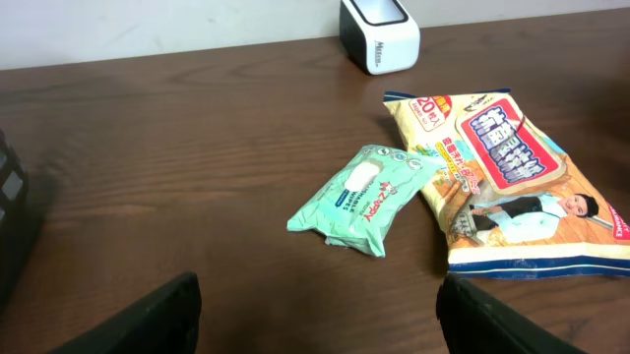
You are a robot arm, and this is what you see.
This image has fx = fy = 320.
How far is the bag seen at <533, 225> beyond where the jaws currently end, along the gripper axis? Roughly is fine. Spell it out. Answer: Ten centimetres.
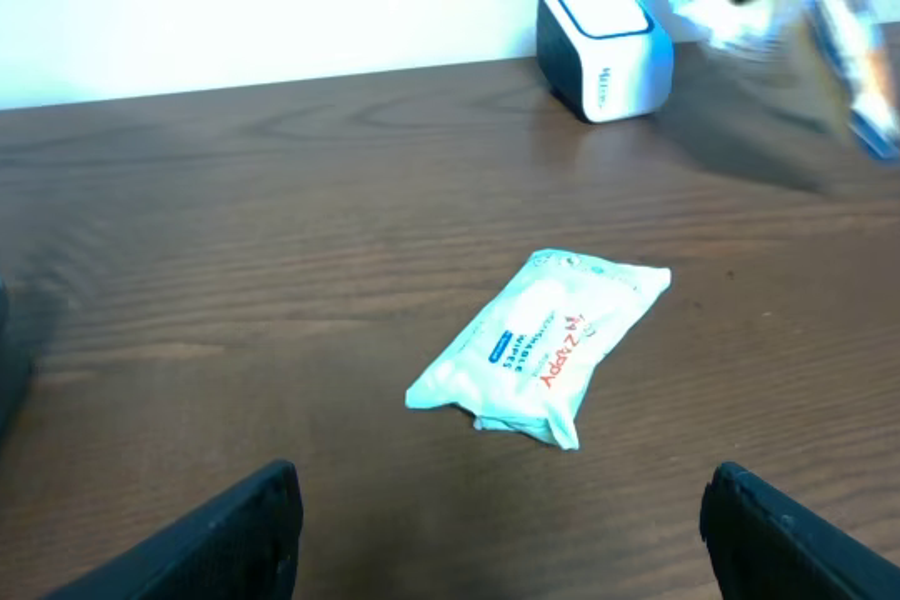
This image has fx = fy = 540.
How far is the wipes pack seen at <512, 372> beyond where the jaws currently end, along the gripper axis? Roughly is fine. Spell it out. Answer: Thirteen centimetres.
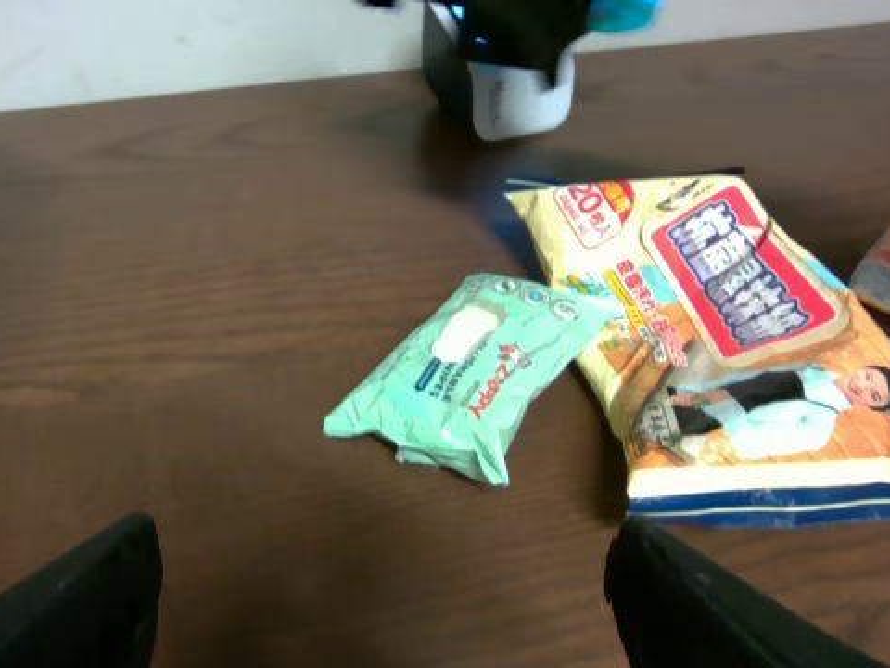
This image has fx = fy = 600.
How far is the teal packet beyond where the jaws currently end, along the gripper axis? Roughly is fine. Spell it out. Answer: Fourteen centimetres.
